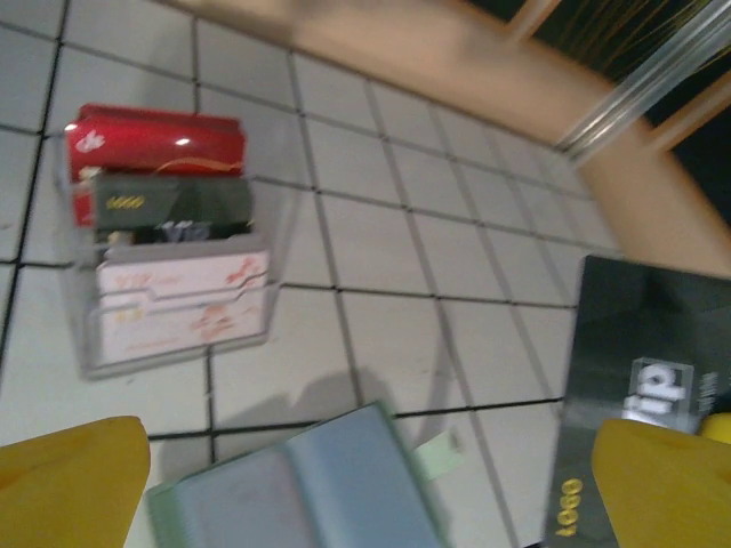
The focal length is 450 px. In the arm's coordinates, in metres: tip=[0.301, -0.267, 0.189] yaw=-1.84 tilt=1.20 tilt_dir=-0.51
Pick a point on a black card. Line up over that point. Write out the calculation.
Black card: at (640, 367)
Going straight down, the gripper lands at: (177, 543)
Offset right in the image ~ 0.079 m
Offset up in the image ~ 0.028 m
Image right, in the arm's axes = (cos(yaw), sin(yaw)) = (cos(-1.84), sin(-1.84)) = (-0.266, -0.964)
Image up, in the arm's axes = (-sin(yaw), cos(yaw)) = (0.964, -0.266)
Move = offset right * image right + offset up * image up = 0.079 * (-0.266, -0.964) + 0.028 * (0.964, -0.266) = (0.006, -0.084) m
New position = tip + move = (0.301, -0.267) + (0.006, -0.084) = (0.307, -0.351) m
Length of the move = sqrt(0.006**2 + (-0.084)**2) = 0.084 m
Lined up before moving (within 0.02 m)? 0.084 >= 0.02, so no
